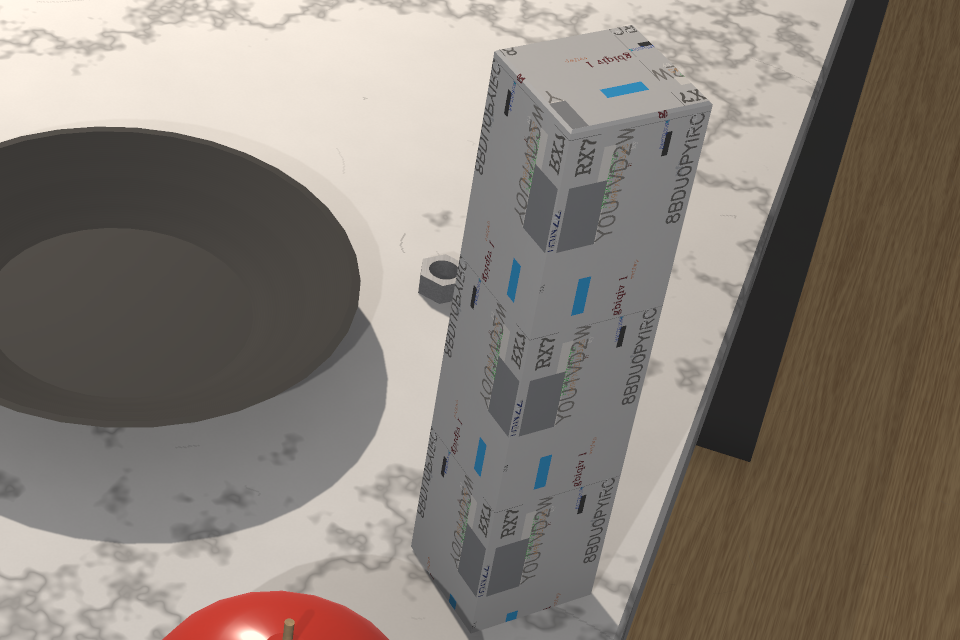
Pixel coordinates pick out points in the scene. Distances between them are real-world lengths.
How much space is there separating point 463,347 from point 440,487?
2.14 inches

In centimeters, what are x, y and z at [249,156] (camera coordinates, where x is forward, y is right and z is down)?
(77.8, -8.3, -5.9)

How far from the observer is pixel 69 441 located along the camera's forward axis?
0.687 m

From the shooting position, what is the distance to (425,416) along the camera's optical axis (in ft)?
2.360

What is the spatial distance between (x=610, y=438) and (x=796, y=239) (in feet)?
3.167

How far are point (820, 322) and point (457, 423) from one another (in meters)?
1.259

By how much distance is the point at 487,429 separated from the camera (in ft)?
1.991

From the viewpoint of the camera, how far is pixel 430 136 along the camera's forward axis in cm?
84.5

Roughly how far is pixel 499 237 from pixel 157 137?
242mm

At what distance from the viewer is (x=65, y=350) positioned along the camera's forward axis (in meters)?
0.714

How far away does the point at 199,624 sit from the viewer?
0.546 meters

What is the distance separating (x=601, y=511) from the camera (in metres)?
0.640

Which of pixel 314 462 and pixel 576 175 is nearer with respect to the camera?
pixel 576 175

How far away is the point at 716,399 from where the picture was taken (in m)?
1.669

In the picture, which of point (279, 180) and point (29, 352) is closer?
point (29, 352)

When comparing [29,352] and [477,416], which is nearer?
[477,416]

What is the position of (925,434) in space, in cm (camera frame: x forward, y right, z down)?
(175.1, 36.1, 9.3)
